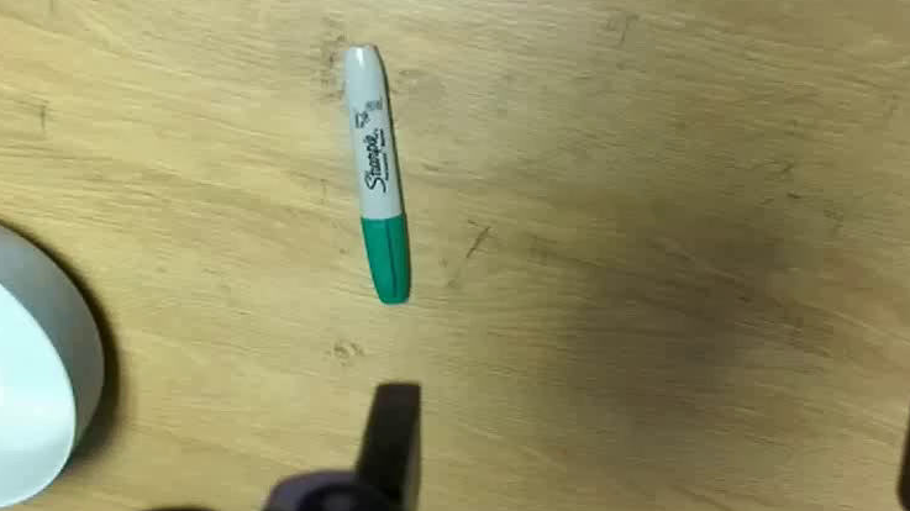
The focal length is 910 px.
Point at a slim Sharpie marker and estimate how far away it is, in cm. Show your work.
Position in the image: (383, 221)
Opposite edges: (360, 47), (393, 303)
Size in pixels = √((393 - 360)² + (303 - 47)²) = 258 px
Actual size ≈ 13.7 cm
Depth = focal length · actual size / size in pixels = 910 · 13.7 / 258 = 48.3 cm
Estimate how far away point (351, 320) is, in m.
0.524
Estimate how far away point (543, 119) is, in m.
0.453
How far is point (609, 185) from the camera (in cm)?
46.7
